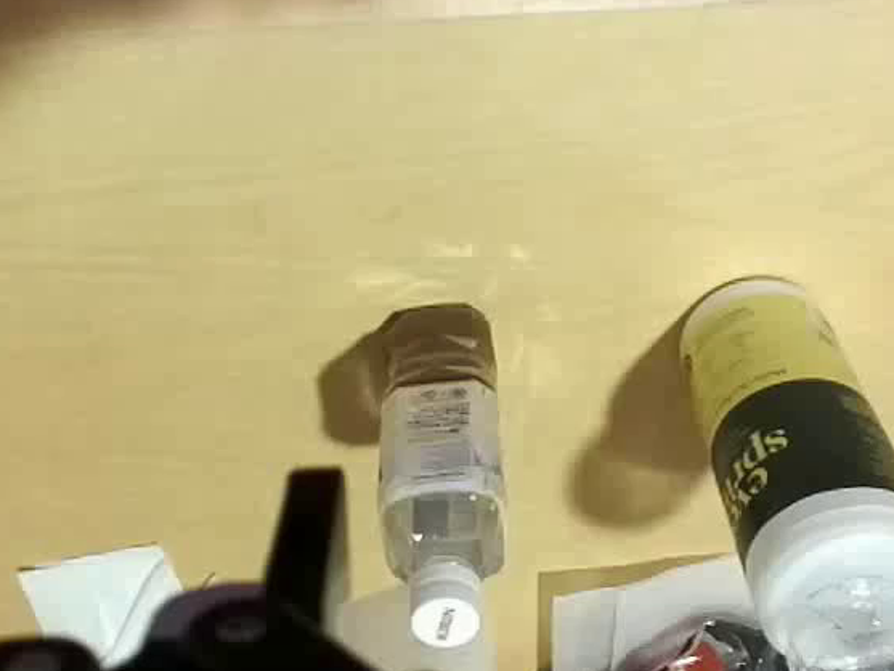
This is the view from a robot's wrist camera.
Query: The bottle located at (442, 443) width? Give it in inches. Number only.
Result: 2.2
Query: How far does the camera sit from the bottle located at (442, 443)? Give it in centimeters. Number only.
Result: 55.3
